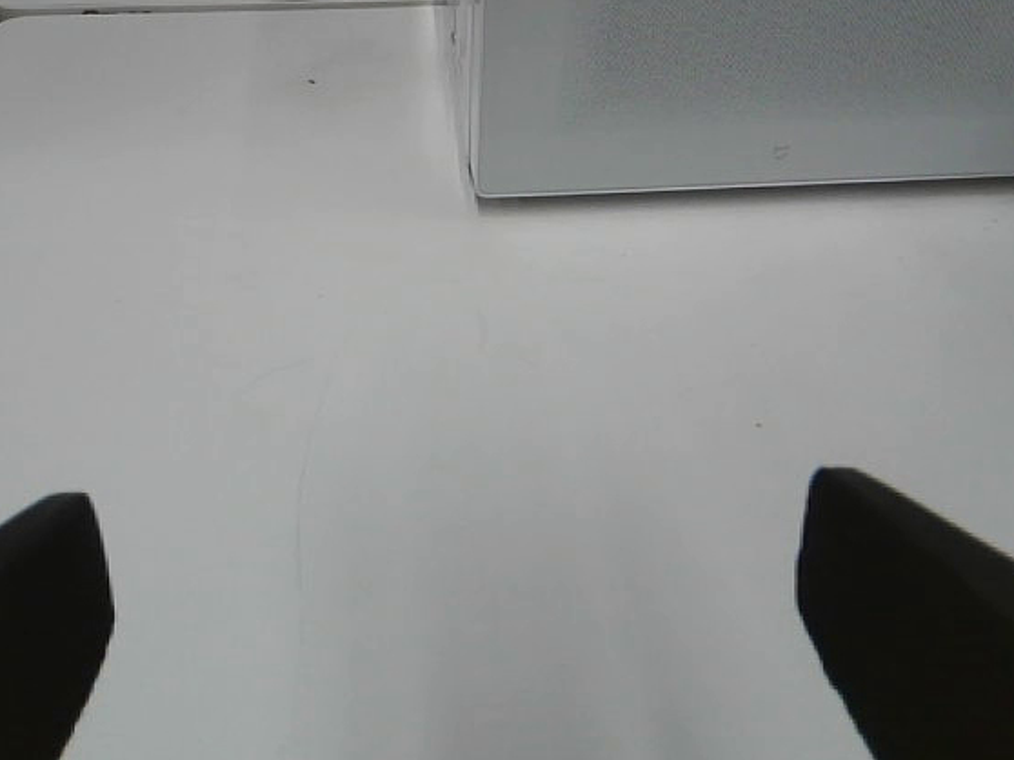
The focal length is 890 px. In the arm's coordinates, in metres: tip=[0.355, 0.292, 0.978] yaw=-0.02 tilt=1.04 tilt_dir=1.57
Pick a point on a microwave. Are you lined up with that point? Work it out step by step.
Microwave: at (615, 70)
Spot straight below the gripper: below the image
Gap right in the image ≈ 0.085 m
Gap up in the image ≈ 0.359 m
Image right, in the arm's axes = (cos(yaw), sin(yaw)) = (cos(-0.02), sin(-0.02)) = (1.000, -0.020)
Image up, in the arm's axes = (-sin(yaw), cos(yaw)) = (0.020, 1.000)
Move = gap right · image right + gap up · image up = 0.085 · (1.000, -0.020) + 0.359 · (0.020, 1.000) = (0.092, 0.357) m
Target = tip + move = (0.355, 0.292) + (0.092, 0.357) = (0.447, 0.649) m
Length of the move = √(0.092² + 0.357²) = 0.369 m
Lined up (within 0.02 m)? 0.369 ≥ 0.02, so no
